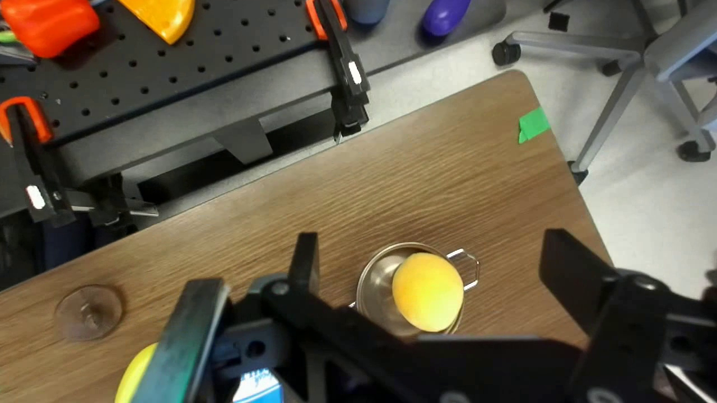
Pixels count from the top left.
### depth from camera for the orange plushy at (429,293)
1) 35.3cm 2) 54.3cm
1

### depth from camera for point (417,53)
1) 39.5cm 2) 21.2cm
1

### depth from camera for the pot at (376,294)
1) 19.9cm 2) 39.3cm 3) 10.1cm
2

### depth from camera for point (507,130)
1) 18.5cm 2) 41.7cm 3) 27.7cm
2

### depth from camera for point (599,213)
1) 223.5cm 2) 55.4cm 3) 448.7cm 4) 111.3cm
4

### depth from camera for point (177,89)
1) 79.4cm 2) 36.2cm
2

